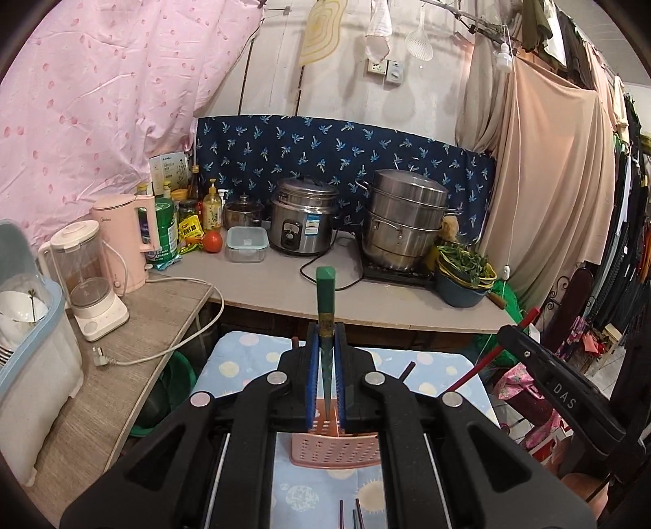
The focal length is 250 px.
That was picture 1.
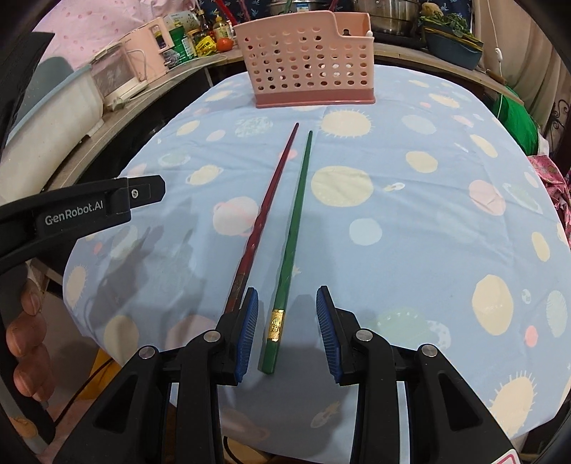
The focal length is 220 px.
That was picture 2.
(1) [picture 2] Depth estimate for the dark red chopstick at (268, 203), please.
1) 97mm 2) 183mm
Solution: 2)
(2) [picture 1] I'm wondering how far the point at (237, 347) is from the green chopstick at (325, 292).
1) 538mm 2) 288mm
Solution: 1)
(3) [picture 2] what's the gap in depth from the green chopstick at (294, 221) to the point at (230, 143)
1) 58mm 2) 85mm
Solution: 2)
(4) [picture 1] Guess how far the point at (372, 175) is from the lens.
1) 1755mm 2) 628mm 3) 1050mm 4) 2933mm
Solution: 3)
